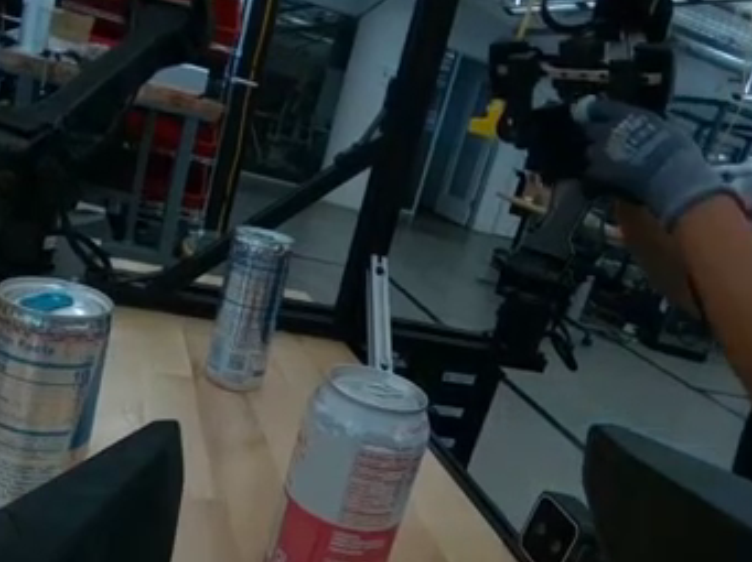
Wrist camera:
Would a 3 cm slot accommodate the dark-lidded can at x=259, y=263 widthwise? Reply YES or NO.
NO.
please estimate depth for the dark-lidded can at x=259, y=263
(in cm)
The z-distance from the camera to the dark-lidded can at x=259, y=263 is 60.0 cm.
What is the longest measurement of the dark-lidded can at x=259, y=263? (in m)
The estimate for the length of the dark-lidded can at x=259, y=263 is 0.142 m.
